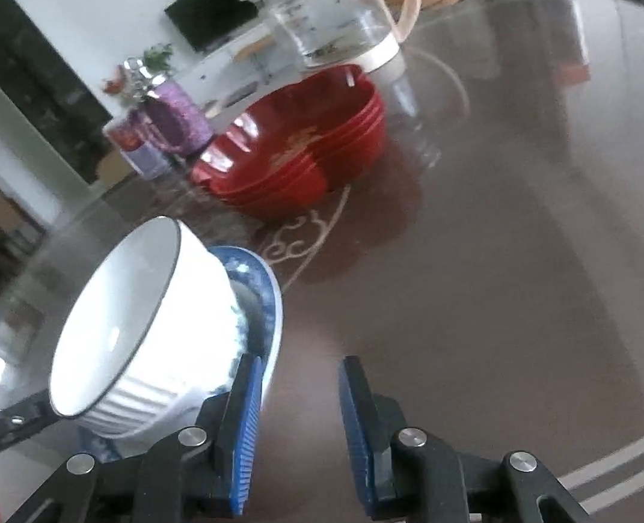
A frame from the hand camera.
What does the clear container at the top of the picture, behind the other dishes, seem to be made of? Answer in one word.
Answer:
Glass
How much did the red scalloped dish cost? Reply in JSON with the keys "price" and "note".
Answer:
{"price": null, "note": "The photo doesn't show what the dish cost, so I can't tell."}
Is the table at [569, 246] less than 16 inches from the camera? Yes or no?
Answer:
Yes.
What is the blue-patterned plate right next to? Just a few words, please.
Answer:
A white bowl
